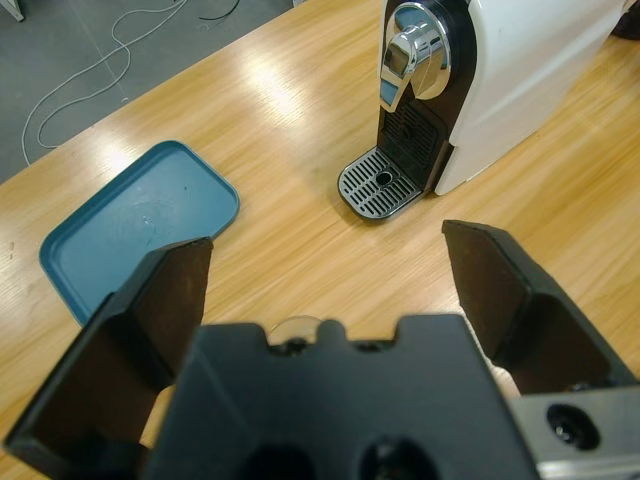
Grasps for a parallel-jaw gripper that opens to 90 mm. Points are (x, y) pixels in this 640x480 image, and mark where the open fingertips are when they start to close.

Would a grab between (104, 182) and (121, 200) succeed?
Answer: Yes

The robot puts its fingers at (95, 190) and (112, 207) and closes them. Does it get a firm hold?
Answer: Yes

